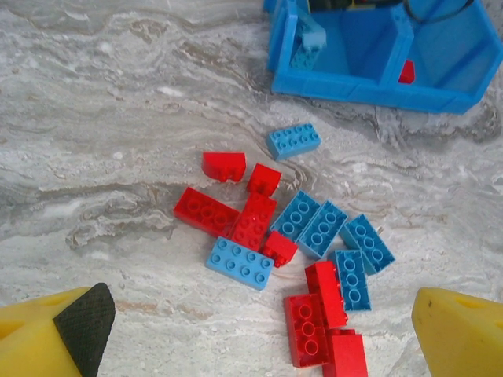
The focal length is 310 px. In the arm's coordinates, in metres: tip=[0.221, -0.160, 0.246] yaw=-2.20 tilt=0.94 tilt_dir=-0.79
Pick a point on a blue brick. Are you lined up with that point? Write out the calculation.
Blue brick: pixel (241, 263)
Going straight down, the gripper lands at: (208, 332)
Error right in the picture ~ 0.027 m
Error up in the picture ~ 0.064 m
Picture right, in the arm's axes = (cos(yaw), sin(yaw)) = (cos(-2.20), sin(-2.20)) = (-0.589, -0.808)
Picture up, in the arm's axes = (-sin(yaw), cos(yaw)) = (0.808, -0.589)
Move = error right * picture right + error up * picture up = 0.027 * (-0.589, -0.808) + 0.064 * (0.808, -0.589) = (0.036, -0.060) m
Target = tip + move = (0.221, -0.160) + (0.036, -0.060) = (0.257, -0.220) m
Distance to move = sqrt(0.036**2 + (-0.060)**2) = 0.070 m
Lined up (within 0.02 m)? 0.070 >= 0.02, so no
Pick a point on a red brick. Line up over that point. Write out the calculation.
Red brick: pixel (206, 210)
Going straight down, the gripper lands at: (208, 332)
Error right in the picture ~ -0.012 m
Error up in the picture ~ 0.117 m
Picture right, in the arm's axes = (cos(yaw), sin(yaw)) = (cos(-2.20), sin(-2.20)) = (-0.589, -0.808)
Picture up, in the arm's axes = (-sin(yaw), cos(yaw)) = (0.808, -0.589)
Move = error right * picture right + error up * picture up = -0.012 * (-0.589, -0.808) + 0.117 * (0.808, -0.589) = (0.102, -0.059) m
Target = tip + move = (0.221, -0.160) + (0.102, -0.059) = (0.323, -0.219) m
Distance to move = sqrt(0.102**2 + (-0.059)**2) = 0.118 m
Lined up to begin with (within 0.02 m)? 0.118 >= 0.02, so no
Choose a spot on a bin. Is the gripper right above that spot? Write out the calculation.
Bin: pixel (330, 86)
Going straight down, the gripper lands at: (208, 332)
Error right in the picture ~ 0.135 m
Error up in the picture ~ 0.296 m
Picture right, in the arm's axes = (cos(yaw), sin(yaw)) = (cos(-2.20), sin(-2.20)) = (-0.589, -0.808)
Picture up, in the arm's axes = (-sin(yaw), cos(yaw)) = (0.808, -0.589)
Move = error right * picture right + error up * picture up = 0.135 * (-0.589, -0.808) + 0.296 * (0.808, -0.589) = (0.160, -0.283) m
Target = tip + move = (0.221, -0.160) + (0.160, -0.283) = (0.381, -0.443) m
Distance to move = sqrt(0.160**2 + (-0.283)**2) = 0.325 m
Lined up (within 0.02 m)? 0.325 >= 0.02, so no
